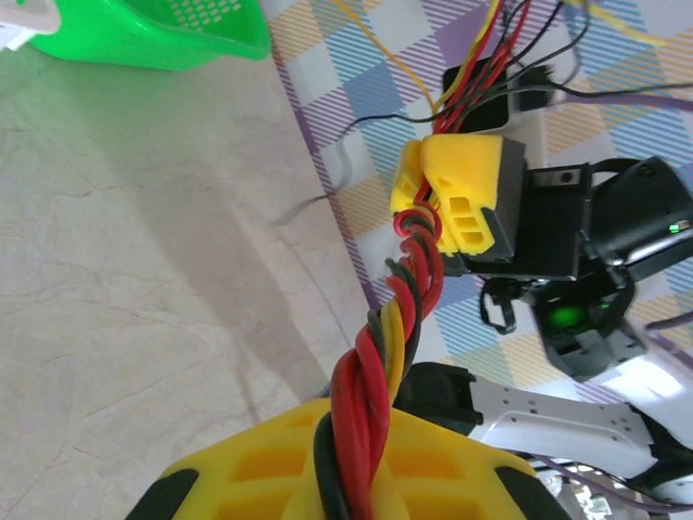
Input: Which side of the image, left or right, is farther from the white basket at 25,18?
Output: right
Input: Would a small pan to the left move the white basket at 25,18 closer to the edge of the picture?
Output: no
